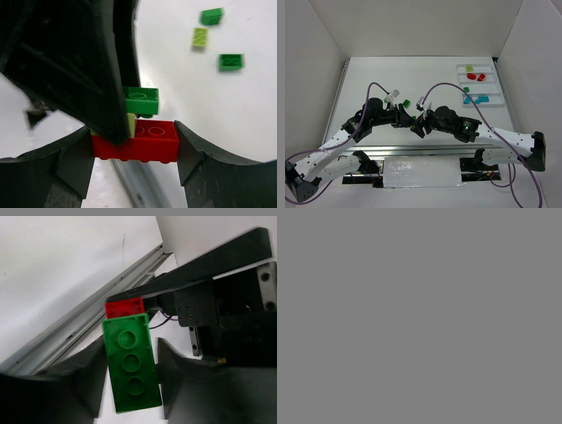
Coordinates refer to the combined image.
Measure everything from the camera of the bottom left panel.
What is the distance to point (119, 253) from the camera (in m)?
0.493

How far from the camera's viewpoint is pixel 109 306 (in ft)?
0.502

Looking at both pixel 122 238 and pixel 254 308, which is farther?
pixel 122 238

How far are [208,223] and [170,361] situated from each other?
662 millimetres

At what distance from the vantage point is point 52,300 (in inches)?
13.43

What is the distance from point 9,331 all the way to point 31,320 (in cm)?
3.8

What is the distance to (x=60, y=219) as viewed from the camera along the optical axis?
355 mm

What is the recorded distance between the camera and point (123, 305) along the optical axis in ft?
0.500

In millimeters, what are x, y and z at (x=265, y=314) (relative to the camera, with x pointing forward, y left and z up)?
(124, -88, 4)

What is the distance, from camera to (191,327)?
195mm

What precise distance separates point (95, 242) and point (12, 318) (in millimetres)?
248

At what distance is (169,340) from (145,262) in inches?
12.13

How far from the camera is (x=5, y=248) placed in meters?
0.282

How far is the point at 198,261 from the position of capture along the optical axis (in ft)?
0.436

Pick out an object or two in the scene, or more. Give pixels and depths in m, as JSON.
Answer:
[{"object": "green studded plastic brick", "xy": [132, 366], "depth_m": 0.124}]

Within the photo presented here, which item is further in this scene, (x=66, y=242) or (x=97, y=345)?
(x=66, y=242)

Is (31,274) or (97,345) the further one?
(31,274)

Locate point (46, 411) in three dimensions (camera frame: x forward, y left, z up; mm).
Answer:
(57, 29, -29)
